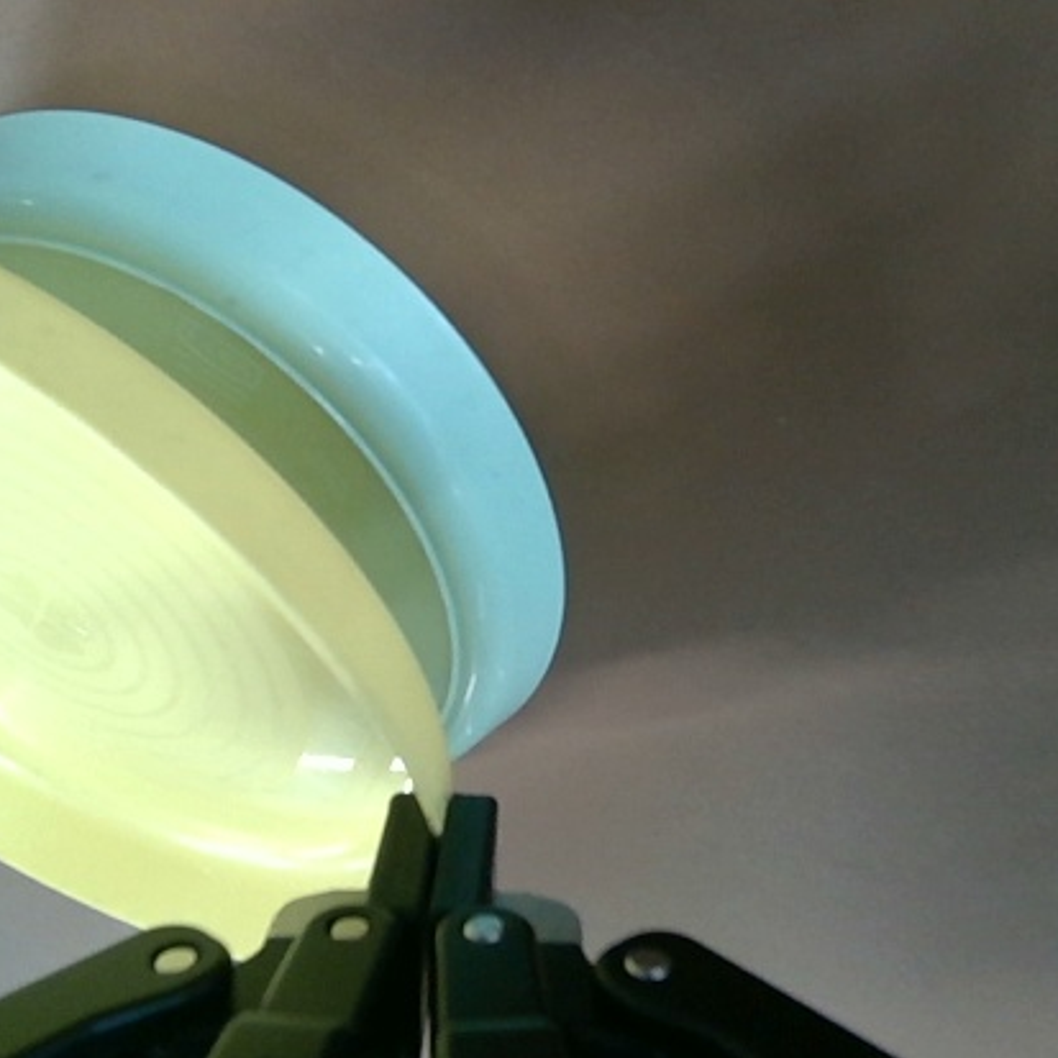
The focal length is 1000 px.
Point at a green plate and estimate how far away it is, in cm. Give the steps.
Pixel: (470, 477)
Endpoints: (13, 113), (557, 634)
Size in pixels = √((557 − 13)² + (634 − 113)²) = 753 px
Actual size ≈ 15.3 cm
Depth = focal length × actual size / size in pixels = 1000 × 15.3 / 753 = 20.3 cm
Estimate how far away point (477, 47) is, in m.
0.151
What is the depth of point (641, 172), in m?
0.153
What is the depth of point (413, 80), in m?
0.158
